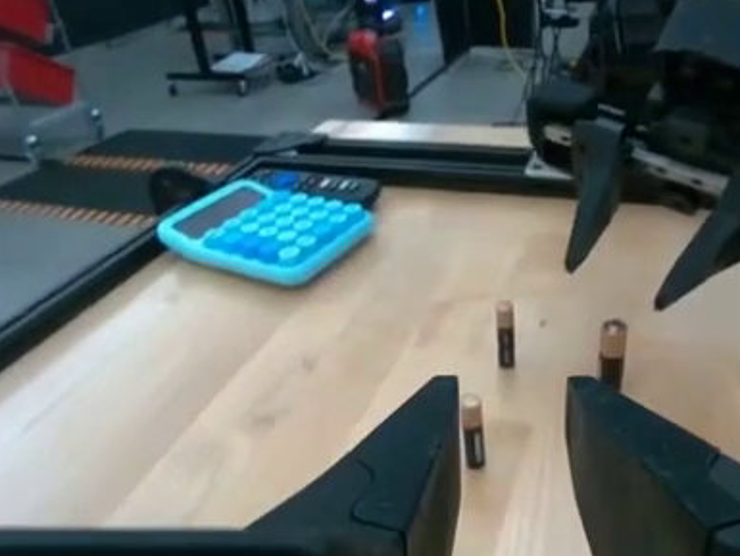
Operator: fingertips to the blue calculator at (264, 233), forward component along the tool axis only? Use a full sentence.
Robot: The remaining forward travel before the fingers are even with the blue calculator at (264, 233) is 38.2 cm.
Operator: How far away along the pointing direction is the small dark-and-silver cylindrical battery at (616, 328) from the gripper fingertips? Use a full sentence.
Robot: The along-axis distance from the fingertips to the small dark-and-silver cylindrical battery at (616, 328) works out to 20.9 cm.
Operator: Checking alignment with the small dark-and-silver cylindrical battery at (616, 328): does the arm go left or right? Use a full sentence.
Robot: In this image, the small dark-and-silver cylindrical battery at (616, 328) sits on the gripper's right.
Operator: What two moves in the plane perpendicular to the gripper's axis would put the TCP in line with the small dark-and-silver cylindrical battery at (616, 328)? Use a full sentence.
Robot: In the gripper frame, pointing the fingers straight at the small dark-and-silver cylindrical battery at (616, 328) calls for a shift of 6.9 cm to the right and 7.2 cm down.
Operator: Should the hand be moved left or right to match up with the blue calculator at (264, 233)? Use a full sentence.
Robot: For alignment with the blue calculator at (264, 233), the direction of travel is left.
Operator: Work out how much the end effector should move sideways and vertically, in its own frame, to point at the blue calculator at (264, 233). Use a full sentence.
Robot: To line the gripper up with the blue calculator at (264, 233) in its own frame, it should move 17.0 cm to the left and 6.4 cm down.
